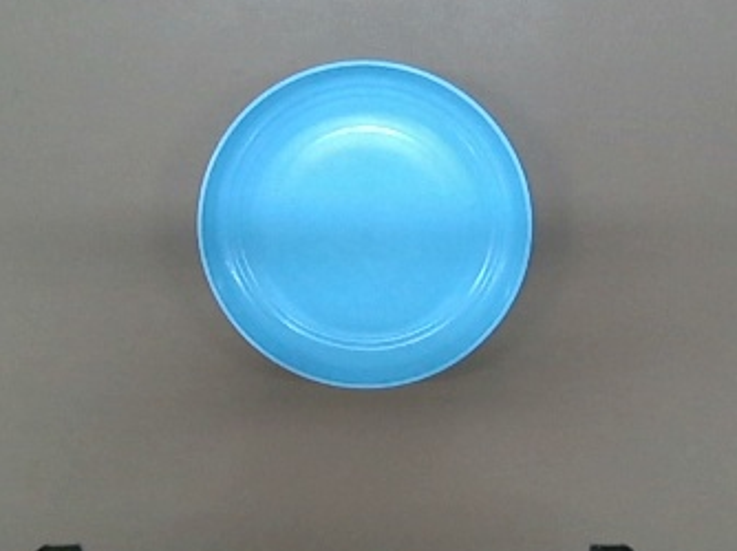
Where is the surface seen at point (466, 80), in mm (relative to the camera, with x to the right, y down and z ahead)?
(59, -117, 508)

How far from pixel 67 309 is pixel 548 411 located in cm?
31.6

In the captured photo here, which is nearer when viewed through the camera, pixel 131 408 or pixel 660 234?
pixel 660 234

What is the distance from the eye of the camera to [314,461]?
571 mm

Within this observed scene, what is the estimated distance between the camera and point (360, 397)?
56.0cm

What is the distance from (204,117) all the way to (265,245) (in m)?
0.086

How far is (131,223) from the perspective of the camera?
534 millimetres

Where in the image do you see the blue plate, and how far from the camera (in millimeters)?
(367, 225), 524 millimeters

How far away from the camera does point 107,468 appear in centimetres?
57.6

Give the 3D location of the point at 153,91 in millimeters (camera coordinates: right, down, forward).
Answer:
(-129, -111, 514)

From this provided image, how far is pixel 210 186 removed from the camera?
0.505m

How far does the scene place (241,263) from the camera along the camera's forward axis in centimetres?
52.7

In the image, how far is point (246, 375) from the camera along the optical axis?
557mm

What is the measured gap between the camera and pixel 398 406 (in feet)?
1.838

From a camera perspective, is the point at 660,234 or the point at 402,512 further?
the point at 402,512

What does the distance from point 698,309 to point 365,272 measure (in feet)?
0.701

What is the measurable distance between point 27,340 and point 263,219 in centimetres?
17.5

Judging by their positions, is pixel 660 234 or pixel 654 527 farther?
pixel 654 527
